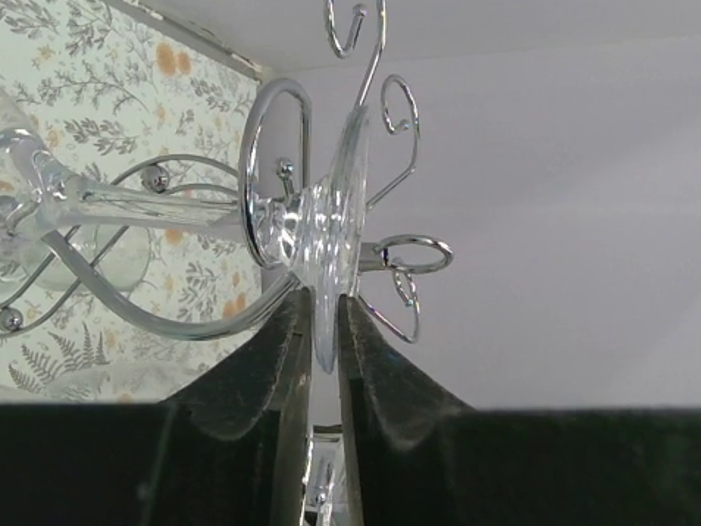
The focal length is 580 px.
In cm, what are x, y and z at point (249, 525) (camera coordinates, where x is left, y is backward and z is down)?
(1.1, -6.2, 2.8)

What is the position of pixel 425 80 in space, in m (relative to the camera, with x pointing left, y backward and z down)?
(-0.118, -0.898, -0.288)

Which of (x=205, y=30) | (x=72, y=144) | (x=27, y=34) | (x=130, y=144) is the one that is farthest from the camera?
(x=205, y=30)

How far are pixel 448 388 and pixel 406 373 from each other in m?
0.831

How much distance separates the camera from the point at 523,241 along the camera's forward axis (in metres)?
0.849

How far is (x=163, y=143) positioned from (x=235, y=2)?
0.617 feet

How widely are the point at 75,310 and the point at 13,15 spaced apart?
26.3 centimetres

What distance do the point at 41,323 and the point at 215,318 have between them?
0.306 metres

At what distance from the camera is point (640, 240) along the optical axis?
799 mm

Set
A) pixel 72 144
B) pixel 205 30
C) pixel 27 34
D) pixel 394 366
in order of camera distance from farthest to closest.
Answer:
pixel 205 30, pixel 72 144, pixel 27 34, pixel 394 366

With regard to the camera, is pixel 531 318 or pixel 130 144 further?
pixel 531 318

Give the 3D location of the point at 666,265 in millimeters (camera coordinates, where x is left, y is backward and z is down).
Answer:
(-426, -788, 2)

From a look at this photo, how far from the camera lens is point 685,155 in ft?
2.573

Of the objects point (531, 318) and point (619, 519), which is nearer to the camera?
point (619, 519)

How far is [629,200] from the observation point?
805 mm

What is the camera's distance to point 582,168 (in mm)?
826

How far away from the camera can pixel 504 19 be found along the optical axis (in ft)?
2.424

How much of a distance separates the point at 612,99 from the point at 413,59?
0.976 ft

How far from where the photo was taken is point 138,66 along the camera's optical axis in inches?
24.37

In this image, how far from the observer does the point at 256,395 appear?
80mm

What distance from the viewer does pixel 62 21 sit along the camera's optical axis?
509 millimetres

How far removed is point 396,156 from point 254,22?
30.0cm
